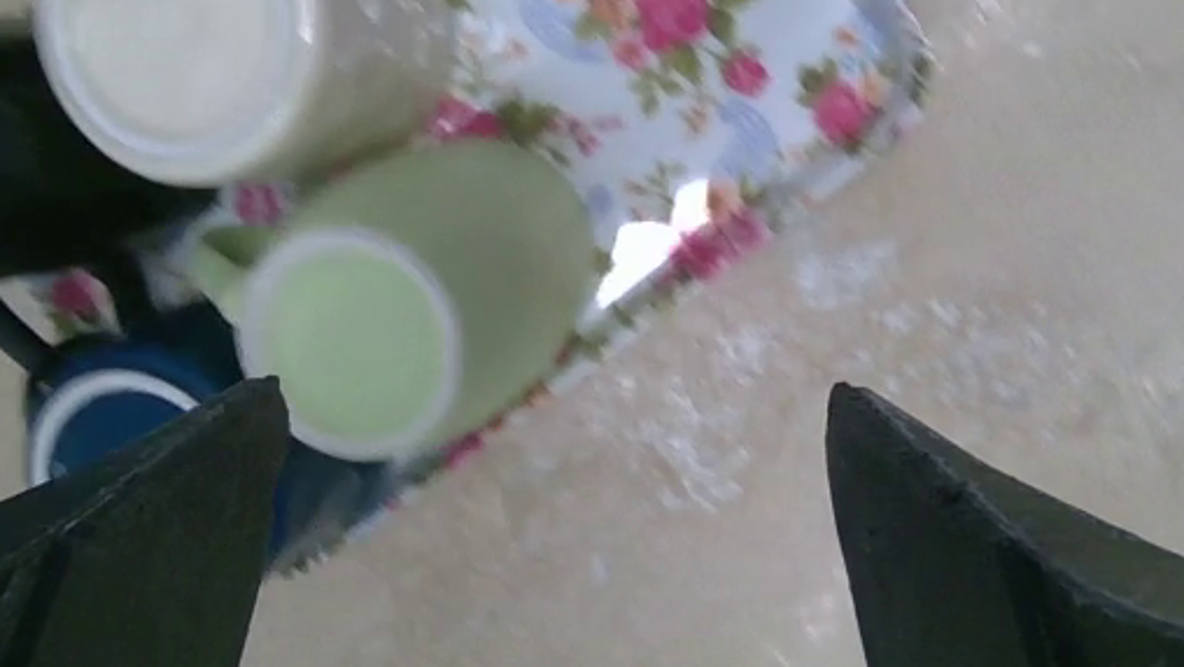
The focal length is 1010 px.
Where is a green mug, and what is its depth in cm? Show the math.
Location: (406, 302)
Endpoints: (358, 172), (465, 433)
Apparent size = √((465 - 358)² + (433 - 172)²) = 282 px
Real size ≈ 7.1 cm
Distance from the camera = focal length · real size / apparent size = 1010 · 7.1 / 282 = 25.4 cm
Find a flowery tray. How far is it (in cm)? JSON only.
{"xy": [693, 40], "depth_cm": 31.0}
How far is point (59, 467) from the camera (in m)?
0.28
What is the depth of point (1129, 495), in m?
0.31
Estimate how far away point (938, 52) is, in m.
0.30
